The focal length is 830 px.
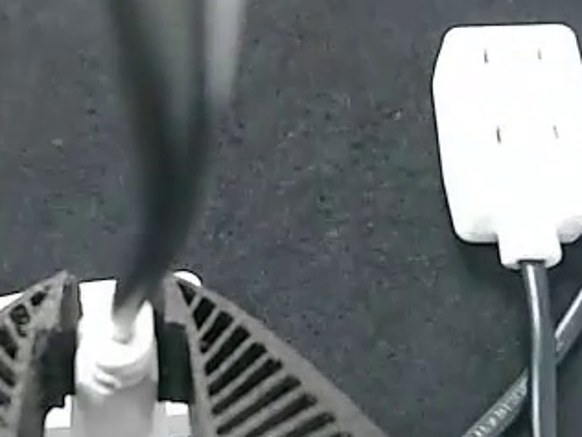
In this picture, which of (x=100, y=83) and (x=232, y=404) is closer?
(x=232, y=404)

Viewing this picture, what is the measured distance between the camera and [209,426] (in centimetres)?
10.1

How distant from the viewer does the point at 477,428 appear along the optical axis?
6.91 inches

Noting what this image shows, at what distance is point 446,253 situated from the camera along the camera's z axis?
19.7 centimetres

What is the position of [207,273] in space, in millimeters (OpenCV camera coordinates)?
(-19, 13, 194)

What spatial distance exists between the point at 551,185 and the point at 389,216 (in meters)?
0.035

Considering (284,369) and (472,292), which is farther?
(472,292)

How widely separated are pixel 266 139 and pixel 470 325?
6.6 cm

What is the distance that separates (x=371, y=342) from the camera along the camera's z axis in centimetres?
18.7

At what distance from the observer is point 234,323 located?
0.117 metres

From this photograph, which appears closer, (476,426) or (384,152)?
(476,426)

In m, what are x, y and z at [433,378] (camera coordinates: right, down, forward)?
(0.030, 0.034, 0.183)

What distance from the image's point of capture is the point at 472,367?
184 millimetres

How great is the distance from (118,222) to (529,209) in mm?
93

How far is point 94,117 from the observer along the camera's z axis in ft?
0.703

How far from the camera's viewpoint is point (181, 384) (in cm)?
12.2

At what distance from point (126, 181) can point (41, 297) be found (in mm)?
84

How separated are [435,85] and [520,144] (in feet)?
0.097

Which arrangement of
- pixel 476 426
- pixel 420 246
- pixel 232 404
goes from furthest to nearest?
pixel 420 246
pixel 476 426
pixel 232 404

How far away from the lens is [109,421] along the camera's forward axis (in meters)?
0.125

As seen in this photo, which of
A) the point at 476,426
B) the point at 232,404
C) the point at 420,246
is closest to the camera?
the point at 232,404

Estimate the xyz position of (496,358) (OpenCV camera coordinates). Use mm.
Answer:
(43, 29, 185)

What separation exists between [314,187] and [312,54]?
40mm
